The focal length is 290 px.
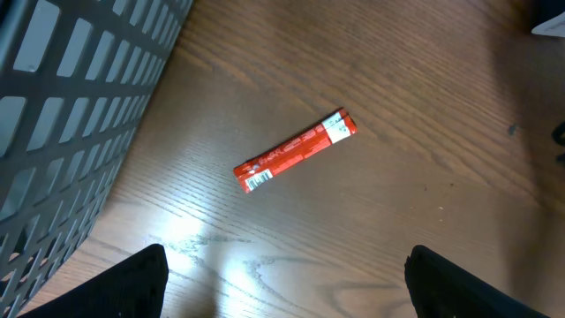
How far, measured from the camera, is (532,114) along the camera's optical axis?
0.389 metres

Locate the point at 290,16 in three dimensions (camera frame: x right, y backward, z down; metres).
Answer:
(0.007, -0.333, -0.166)

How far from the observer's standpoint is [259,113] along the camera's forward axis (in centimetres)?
34.8

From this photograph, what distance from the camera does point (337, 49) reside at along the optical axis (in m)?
0.345

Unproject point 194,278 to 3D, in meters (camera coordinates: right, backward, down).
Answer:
(-0.119, -0.377, 0.159)

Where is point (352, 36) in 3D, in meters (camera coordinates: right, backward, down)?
(0.082, -0.344, -0.147)

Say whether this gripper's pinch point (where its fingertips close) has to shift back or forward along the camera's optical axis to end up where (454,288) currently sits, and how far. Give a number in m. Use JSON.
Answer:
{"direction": "back", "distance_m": 0.026}

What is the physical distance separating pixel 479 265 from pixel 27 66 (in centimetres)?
53.4

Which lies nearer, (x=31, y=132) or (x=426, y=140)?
(x=31, y=132)

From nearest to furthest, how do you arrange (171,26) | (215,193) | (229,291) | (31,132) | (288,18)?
1. (31,132)
2. (171,26)
3. (288,18)
4. (215,193)
5. (229,291)

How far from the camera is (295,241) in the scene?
383 millimetres

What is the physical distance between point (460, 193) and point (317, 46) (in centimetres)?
28.1

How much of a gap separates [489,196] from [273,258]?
31.7 cm

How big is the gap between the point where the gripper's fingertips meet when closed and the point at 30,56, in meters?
0.113

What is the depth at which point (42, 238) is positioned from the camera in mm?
186

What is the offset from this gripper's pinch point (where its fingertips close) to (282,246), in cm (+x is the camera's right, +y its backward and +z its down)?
(-0.2, -28.7, 8.3)

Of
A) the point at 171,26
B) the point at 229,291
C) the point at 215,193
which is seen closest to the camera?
the point at 171,26

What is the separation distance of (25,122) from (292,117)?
0.879ft

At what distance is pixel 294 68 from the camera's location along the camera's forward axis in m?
0.343

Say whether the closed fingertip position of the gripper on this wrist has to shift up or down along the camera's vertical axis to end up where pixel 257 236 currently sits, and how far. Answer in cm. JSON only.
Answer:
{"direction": "down", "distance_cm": 6.8}

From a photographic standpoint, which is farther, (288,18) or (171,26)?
(288,18)

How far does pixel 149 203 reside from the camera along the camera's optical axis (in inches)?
13.89

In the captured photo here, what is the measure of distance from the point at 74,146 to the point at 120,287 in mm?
130

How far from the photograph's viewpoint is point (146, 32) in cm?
19.5

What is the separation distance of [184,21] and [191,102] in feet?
0.288

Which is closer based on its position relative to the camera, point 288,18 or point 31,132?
point 31,132

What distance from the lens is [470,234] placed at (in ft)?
1.348
